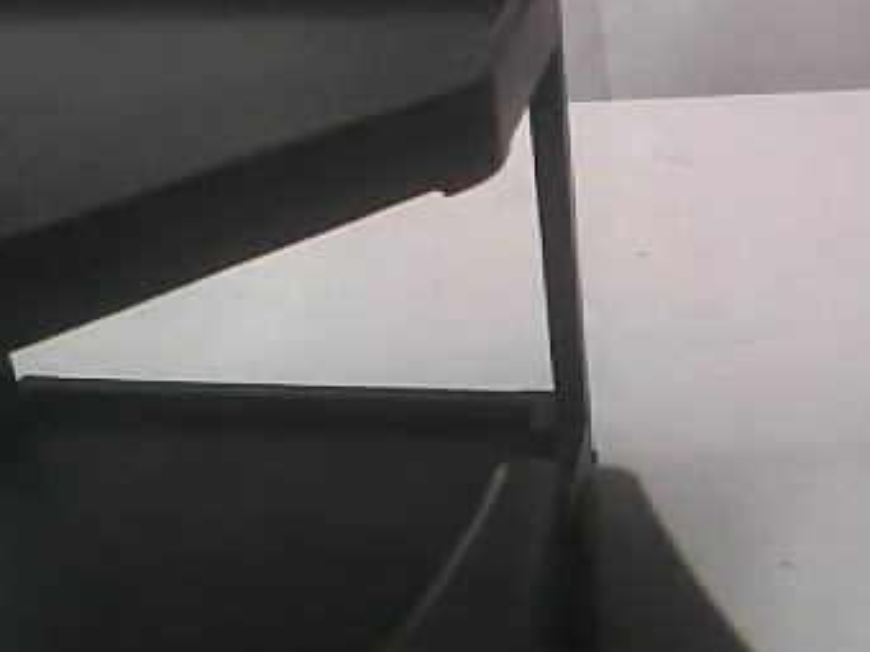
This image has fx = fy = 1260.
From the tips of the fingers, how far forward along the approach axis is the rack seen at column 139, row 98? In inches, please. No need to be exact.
6in
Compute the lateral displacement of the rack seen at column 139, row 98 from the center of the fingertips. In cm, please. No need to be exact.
9cm left
